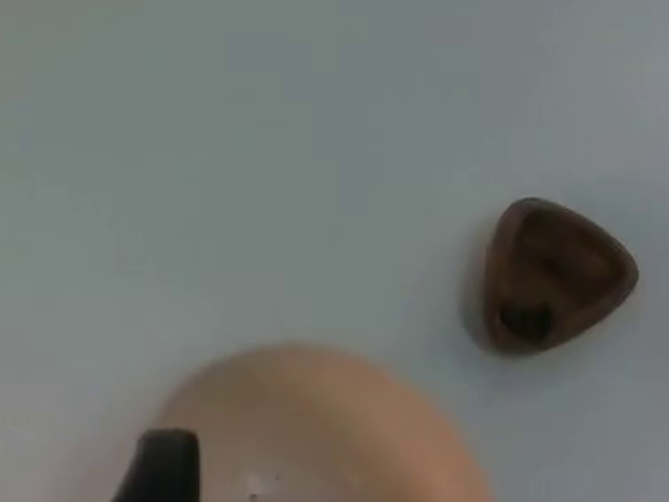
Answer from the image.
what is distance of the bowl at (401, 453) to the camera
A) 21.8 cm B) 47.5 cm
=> B
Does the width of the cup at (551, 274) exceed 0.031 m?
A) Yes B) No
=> A
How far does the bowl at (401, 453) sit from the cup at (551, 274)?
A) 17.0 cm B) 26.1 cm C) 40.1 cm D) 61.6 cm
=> A
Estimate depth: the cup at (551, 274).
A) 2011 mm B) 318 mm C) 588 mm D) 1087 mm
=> C
